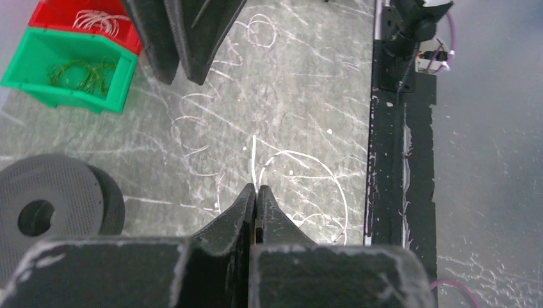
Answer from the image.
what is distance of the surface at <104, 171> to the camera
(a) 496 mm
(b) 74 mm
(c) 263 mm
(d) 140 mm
a
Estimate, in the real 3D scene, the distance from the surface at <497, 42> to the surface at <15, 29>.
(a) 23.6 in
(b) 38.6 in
b
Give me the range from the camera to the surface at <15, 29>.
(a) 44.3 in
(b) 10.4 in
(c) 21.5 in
c
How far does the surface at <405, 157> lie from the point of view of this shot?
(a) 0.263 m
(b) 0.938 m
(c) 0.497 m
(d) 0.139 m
c
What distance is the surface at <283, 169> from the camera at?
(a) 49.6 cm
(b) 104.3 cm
a
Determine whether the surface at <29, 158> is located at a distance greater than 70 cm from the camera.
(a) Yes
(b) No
b
